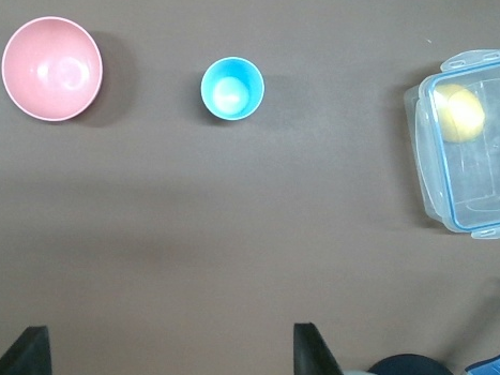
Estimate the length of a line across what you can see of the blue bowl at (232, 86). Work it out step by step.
Actual size ≈ 8.5 cm
Edges: (232, 57), (232, 119)
Apparent size = 119 − 57 = 62 px
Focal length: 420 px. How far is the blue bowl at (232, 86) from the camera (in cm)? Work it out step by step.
Depth = focal length × actual size ÷ apparent size = 420 × 8.5 ÷ 62 = 57.6 cm
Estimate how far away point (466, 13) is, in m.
0.565
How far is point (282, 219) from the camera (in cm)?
59.8
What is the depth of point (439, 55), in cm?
57.1
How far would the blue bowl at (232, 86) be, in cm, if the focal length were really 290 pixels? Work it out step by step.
Depth = focal length × actual size ÷ apparent size = 290 × 8.5 ÷ 62 = 39.8 cm
